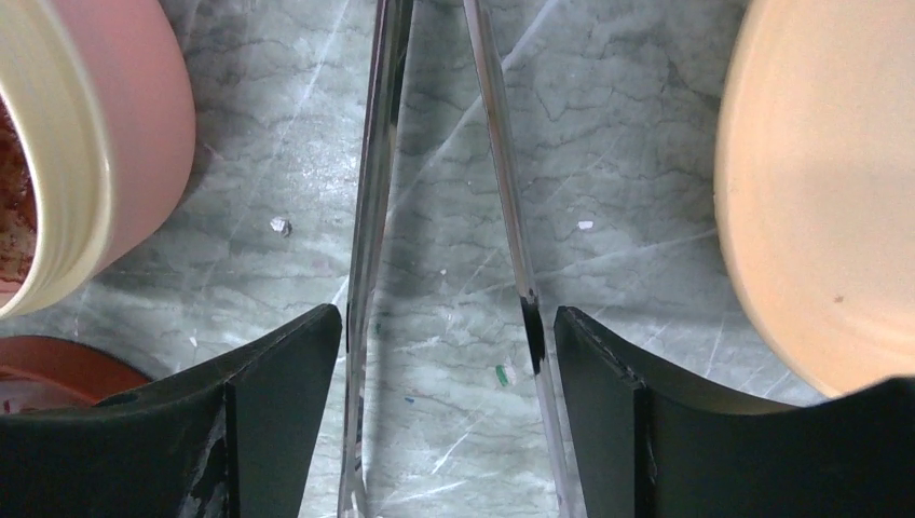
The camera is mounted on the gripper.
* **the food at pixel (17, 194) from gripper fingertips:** 12 centimetres
